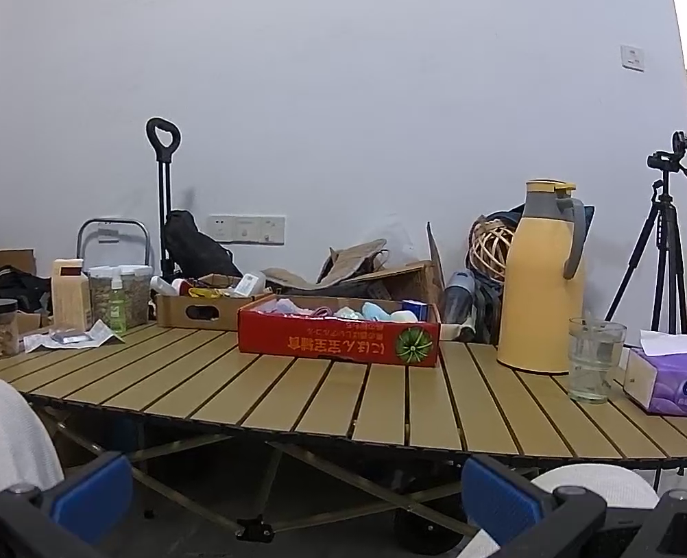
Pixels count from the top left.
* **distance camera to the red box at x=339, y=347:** 0.81 m.
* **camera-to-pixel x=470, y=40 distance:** 1.52 m.
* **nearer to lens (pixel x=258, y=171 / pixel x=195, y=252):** Pixel x=195, y=252.
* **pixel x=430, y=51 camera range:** 1.53 m.
